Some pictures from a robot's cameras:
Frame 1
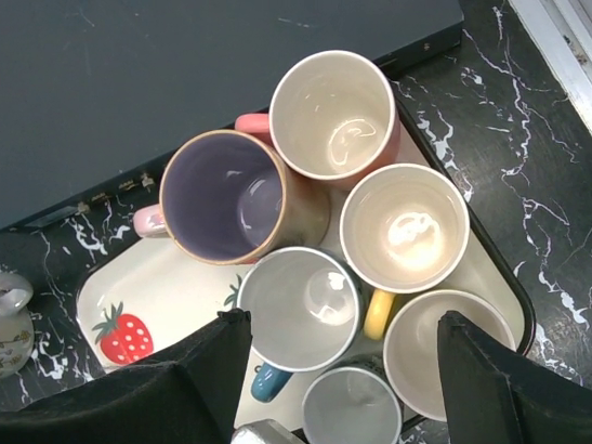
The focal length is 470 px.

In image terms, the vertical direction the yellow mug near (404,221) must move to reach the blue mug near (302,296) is down.
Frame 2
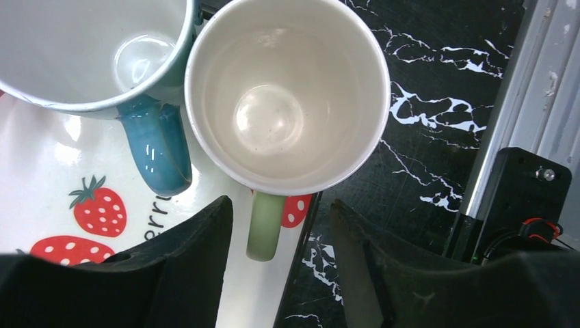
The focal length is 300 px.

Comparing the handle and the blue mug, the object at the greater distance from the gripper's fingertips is the blue mug.
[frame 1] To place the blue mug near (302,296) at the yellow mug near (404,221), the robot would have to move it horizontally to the right in the image.
